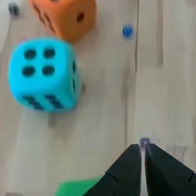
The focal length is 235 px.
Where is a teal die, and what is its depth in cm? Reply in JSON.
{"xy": [42, 74], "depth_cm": 29.6}
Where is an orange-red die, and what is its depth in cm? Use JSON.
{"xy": [62, 6], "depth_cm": 33.5}
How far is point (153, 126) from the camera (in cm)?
35.3
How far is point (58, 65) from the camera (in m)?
0.300
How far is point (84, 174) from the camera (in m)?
0.331
